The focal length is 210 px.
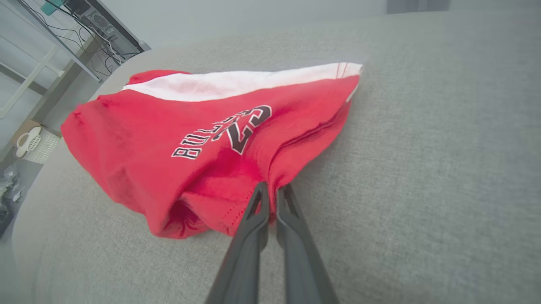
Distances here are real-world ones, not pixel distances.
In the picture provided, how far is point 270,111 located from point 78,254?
0.931 ft

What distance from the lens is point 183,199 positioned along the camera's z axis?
124 millimetres

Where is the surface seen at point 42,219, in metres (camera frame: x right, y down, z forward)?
(-0.366, 0.081, 0.316)

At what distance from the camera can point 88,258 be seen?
0.23 metres

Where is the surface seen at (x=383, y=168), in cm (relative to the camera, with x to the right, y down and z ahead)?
(7.1, 0.0, 13.0)

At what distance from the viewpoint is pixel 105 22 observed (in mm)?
1057

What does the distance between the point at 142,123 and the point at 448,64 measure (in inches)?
10.04

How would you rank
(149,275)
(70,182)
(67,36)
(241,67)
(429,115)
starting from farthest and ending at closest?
1. (67,36)
2. (70,182)
3. (241,67)
4. (149,275)
5. (429,115)

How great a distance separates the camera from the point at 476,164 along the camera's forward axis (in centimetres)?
11.2

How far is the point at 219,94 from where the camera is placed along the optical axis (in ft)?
0.65

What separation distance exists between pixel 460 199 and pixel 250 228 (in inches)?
4.51

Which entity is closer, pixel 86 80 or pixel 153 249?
pixel 153 249

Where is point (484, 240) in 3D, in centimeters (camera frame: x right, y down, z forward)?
(10.6, 3.5, 9.8)

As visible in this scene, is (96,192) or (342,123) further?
(96,192)

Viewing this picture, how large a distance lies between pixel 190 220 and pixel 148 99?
147 mm

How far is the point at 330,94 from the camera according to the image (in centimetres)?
14.1

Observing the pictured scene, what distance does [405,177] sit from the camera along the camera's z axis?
0.404 ft

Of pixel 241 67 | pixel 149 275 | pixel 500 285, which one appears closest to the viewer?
pixel 500 285

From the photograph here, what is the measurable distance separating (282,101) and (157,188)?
3.95 inches

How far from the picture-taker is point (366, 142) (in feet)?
0.46

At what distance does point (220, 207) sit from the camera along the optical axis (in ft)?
0.39

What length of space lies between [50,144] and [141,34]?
875 millimetres

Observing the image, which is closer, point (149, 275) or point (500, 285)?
point (500, 285)
